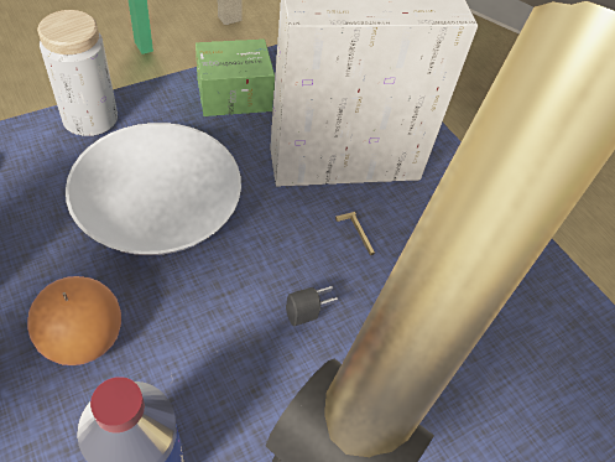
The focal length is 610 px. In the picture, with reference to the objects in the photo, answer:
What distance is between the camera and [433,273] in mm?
273

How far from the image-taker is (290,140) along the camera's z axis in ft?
2.02

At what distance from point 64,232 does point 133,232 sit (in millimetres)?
68

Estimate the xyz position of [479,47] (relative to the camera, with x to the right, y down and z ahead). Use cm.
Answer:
(59.5, -63.3, 212.2)

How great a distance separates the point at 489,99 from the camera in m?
0.25

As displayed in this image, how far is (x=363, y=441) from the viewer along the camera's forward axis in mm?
336

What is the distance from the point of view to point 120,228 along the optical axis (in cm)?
61.1

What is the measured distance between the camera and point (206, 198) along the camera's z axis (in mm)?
643

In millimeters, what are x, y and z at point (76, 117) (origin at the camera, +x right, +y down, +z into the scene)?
(-250, -123, 657)

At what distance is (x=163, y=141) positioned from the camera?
66.4 cm

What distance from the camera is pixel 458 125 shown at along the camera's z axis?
187.5 centimetres

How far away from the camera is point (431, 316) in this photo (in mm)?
281

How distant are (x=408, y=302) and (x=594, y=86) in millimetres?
123

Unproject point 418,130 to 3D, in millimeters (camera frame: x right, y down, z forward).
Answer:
(115, -103, 630)
